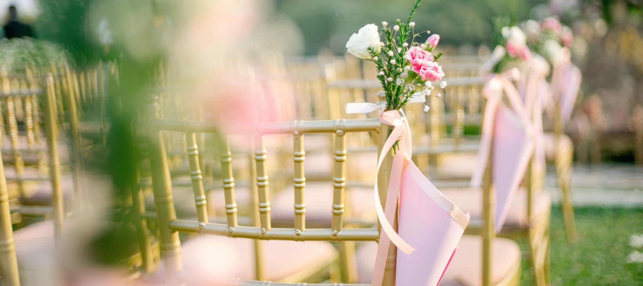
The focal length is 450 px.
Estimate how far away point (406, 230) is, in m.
0.71
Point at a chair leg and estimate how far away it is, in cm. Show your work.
Location: (566, 194)
Endpoints: (562, 154), (571, 241)
Size in the image = sqrt((571 - 562)^2 + (241 - 154)^2) = 87 px
Actual size: about 35.3 cm
Depth = focal length * actual size / size in the image = 450 * 35.3 / 87 = 182.6 cm
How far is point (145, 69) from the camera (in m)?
0.72
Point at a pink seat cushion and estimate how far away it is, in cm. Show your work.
Location: (515, 209)
Endpoints: (440, 190), (549, 209)
Size in the image = sqrt((549 - 440)^2 + (209 - 190)^2) = 111 px
Actual size: about 31.1 cm
Depth = focal length * actual size / size in the image = 450 * 31.1 / 111 = 126.1 cm
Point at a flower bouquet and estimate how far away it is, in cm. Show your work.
Location: (507, 49)
Endpoints: (496, 73), (517, 26)
Size in the image = sqrt((517 - 496)^2 + (73 - 26)^2) = 51 px
Actual size: about 13.9 cm
Depth = focal length * actual size / size in the image = 450 * 13.9 / 51 = 122.6 cm
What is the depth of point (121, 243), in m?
0.73
